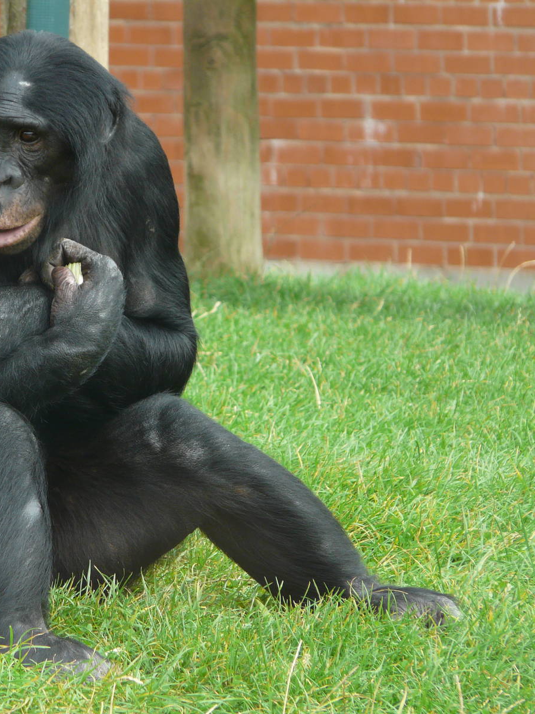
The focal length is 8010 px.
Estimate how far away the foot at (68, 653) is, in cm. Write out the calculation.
Edge pixels: (15, 641), (109, 670)
True size: about 11.6 cm
Size in the image = sqrt((109 - 15)^2 + (670 - 641)^2) = 98 px
Depth = focal length * true size / size in the image = 8010 * 11.6 / 98 = 948.1 cm
